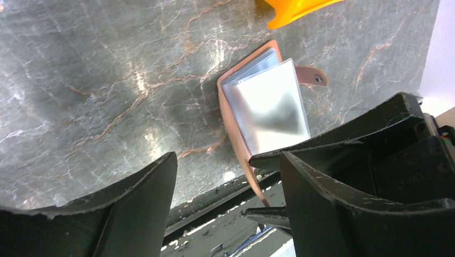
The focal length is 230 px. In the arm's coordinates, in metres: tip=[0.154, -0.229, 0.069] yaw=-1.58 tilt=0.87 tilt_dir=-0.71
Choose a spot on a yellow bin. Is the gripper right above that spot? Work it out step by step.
Yellow bin: pixel (285, 10)
Spot straight below the gripper: (184, 136)
Gap right in the image ≈ 0.063 m
Gap up in the image ≈ 0.099 m
Image right, in the arm's axes = (cos(yaw), sin(yaw)) = (cos(-1.58), sin(-1.58)) = (-0.009, -1.000)
Image up, in the arm's axes = (-sin(yaw), cos(yaw)) = (1.000, -0.009)
Move = gap right × image right + gap up × image up = 0.063 × (-0.009, -1.000) + 0.099 × (1.000, -0.009) = (0.098, -0.064) m
Goal = tip + move = (0.154, -0.229) + (0.098, -0.064) = (0.252, -0.293) m
Length of the move = √(0.098² + (-0.064)²) = 0.117 m
Lined up (within 0.02 m)? 0.117 ≥ 0.02, so no
